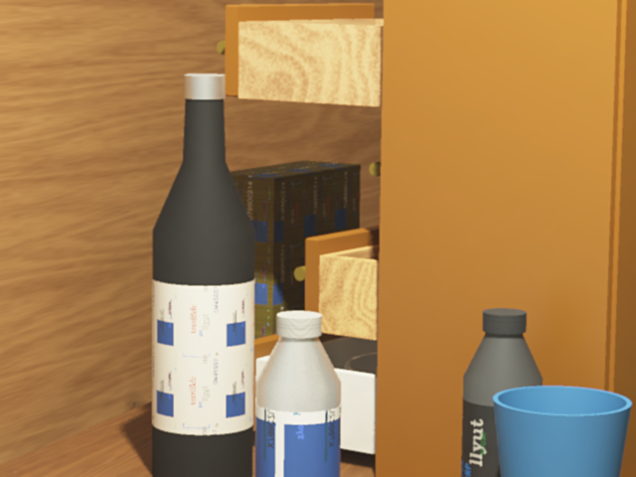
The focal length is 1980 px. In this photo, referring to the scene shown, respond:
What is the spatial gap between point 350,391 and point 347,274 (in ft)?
0.294

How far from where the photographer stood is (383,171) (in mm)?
1446

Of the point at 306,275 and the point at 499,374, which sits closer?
the point at 499,374

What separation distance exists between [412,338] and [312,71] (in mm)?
220

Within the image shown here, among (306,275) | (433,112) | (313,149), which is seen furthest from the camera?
(313,149)

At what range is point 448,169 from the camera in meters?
1.414

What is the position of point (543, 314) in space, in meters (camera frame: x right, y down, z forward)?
(0.157, 0.053, 1.382)

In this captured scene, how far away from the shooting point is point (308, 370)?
130.8 cm

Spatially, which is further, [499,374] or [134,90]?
[134,90]

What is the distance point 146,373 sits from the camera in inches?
71.52

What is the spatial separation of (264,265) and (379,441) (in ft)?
0.906

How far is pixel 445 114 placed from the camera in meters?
1.410

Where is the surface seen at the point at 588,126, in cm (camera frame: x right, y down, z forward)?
(18.4, -7.6, 134.6)

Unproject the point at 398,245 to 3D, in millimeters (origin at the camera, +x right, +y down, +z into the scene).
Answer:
(59, 5, 1445)

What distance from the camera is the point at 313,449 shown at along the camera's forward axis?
131.0cm

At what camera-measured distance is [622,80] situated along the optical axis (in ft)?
4.382

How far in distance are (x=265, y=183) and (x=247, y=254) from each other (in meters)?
0.246

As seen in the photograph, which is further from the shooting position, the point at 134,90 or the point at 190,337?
the point at 134,90

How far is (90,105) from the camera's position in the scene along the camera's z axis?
5.537 feet

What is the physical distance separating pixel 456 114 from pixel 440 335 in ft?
0.527

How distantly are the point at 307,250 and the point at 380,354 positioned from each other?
0.108 m

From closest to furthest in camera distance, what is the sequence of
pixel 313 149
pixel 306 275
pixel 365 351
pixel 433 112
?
1. pixel 433 112
2. pixel 306 275
3. pixel 365 351
4. pixel 313 149

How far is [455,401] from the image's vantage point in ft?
4.694
